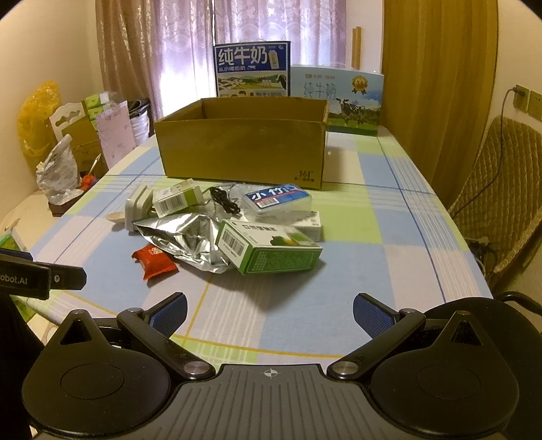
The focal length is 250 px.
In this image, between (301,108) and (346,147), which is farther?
(346,147)

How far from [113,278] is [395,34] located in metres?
0.989

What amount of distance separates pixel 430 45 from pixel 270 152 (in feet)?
2.473

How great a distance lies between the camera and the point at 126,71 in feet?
4.665

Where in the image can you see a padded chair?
(501, 202)

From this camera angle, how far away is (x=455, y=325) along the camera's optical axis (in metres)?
0.065

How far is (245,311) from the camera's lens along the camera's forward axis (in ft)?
0.857

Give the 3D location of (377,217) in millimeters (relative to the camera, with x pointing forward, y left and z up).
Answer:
(389, -176, 25)

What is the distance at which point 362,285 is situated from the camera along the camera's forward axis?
11.18 inches

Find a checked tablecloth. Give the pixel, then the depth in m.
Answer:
(389, 216), 0.390 m

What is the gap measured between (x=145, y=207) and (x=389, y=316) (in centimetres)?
36.1

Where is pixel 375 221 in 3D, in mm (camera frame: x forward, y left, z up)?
(381, -170, 17)

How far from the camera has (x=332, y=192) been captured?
0.451 meters

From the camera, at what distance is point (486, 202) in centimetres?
64.3

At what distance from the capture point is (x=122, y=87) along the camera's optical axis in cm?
151.2

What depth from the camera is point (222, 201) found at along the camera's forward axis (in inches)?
14.32

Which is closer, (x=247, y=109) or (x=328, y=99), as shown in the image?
(x=247, y=109)

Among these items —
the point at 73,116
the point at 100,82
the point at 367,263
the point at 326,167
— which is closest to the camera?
the point at 367,263

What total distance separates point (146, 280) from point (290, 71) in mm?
646
